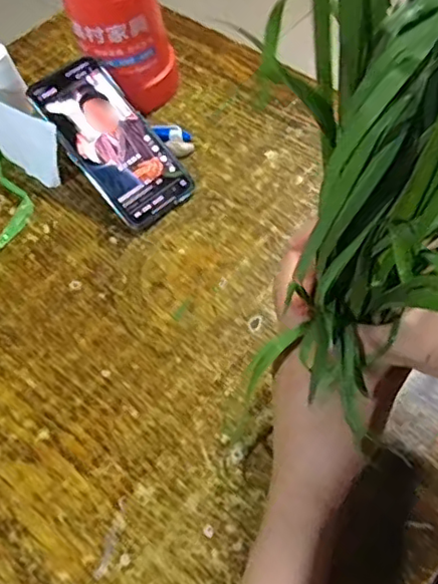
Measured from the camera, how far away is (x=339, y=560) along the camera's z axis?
1.367 feet

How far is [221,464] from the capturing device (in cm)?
45.0

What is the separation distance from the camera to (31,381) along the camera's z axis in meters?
0.503

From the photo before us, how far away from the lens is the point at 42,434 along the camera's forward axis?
481 mm

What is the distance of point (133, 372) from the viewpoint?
0.495 metres

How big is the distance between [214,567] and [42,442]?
15.9 centimetres

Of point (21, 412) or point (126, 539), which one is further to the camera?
point (21, 412)

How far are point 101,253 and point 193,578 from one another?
277mm

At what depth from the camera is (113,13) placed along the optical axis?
545 mm

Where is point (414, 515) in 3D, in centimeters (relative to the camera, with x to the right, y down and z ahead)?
(13.4, 15.0, 41.6)

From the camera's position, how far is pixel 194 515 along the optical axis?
1.435ft

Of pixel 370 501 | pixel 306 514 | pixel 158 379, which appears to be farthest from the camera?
pixel 158 379

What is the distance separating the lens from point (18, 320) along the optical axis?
532 millimetres

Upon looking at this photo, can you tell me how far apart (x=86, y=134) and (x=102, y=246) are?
4.14 inches

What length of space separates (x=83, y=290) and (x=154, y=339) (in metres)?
0.083

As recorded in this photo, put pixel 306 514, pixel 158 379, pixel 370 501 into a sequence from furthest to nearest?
pixel 158 379, pixel 370 501, pixel 306 514

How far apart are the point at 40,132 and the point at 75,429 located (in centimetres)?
27.1

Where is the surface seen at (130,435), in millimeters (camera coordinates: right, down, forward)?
(-65, 106, 471)

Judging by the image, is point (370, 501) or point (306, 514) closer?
point (306, 514)

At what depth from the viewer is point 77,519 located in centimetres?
44.8

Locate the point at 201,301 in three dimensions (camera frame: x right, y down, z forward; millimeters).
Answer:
(-14, 6, 517)

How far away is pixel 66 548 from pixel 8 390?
0.132 m
